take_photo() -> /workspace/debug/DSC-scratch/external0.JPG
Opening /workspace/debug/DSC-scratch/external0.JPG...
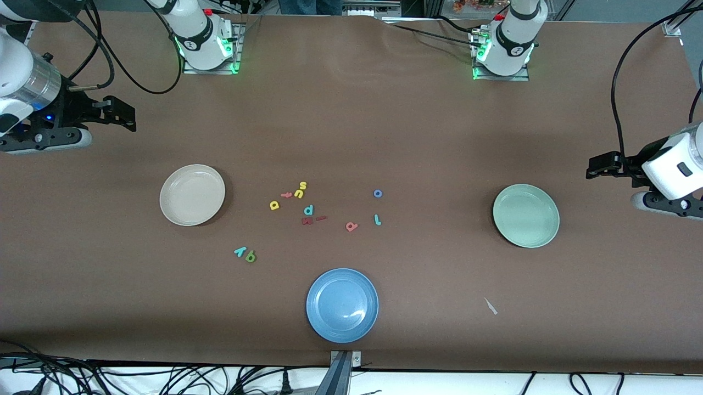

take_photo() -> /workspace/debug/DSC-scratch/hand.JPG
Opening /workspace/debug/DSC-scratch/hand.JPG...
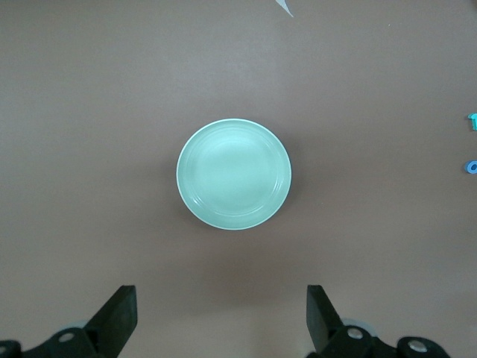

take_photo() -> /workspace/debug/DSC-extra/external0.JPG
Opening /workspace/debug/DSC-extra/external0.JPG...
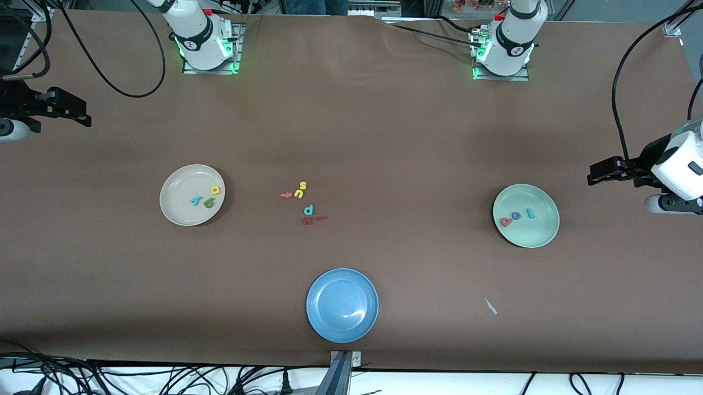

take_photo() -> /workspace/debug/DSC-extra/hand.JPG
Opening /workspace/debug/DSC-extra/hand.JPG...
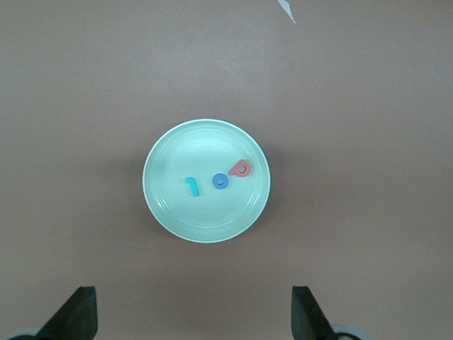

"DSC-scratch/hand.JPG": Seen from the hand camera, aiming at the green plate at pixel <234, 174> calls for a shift up.
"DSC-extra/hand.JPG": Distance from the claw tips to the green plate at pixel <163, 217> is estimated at 37.2 cm.
